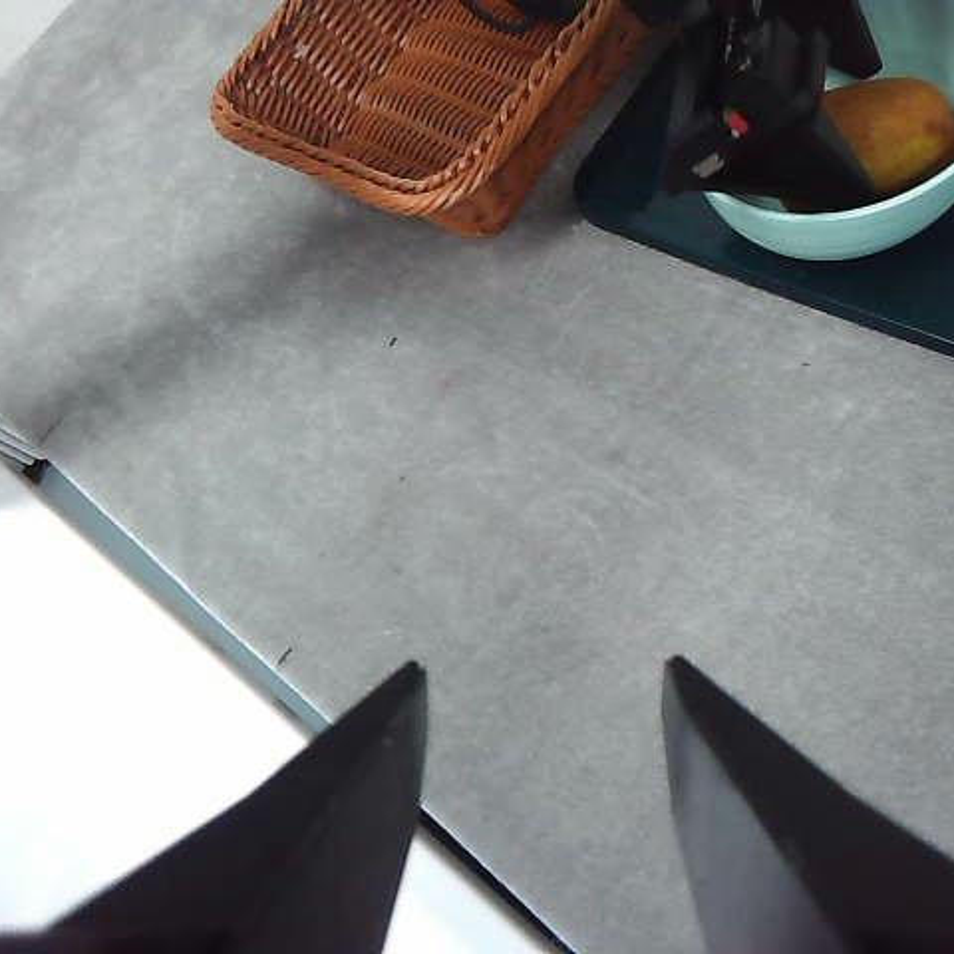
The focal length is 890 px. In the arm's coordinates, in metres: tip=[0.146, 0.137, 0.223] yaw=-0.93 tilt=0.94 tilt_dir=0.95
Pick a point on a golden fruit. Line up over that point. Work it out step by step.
Golden fruit: pixel (893, 124)
Where the gripper would land: (781, 857)
Error right in the image ≈ 0.080 m
Error up in the image ≈ 0.244 m
Image right, in the arm's axes = (cos(yaw), sin(yaw)) = (cos(-0.93), sin(-0.93)) = (0.598, -0.802)
Image up, in the arm's axes = (-sin(yaw), cos(yaw)) = (0.802, 0.598)
Move = error right × image right + error up × image up = 0.080 × (0.598, -0.802) + 0.244 × (0.802, 0.598) = (0.244, 0.082) m
Goal = tip + move = (0.146, 0.137) + (0.244, 0.082) = (0.390, 0.219) m
Distance to move = √(0.244² + 0.082²) = 0.257 m
Already lined up (within 0.02 m)? 0.257 ≥ 0.02, so no
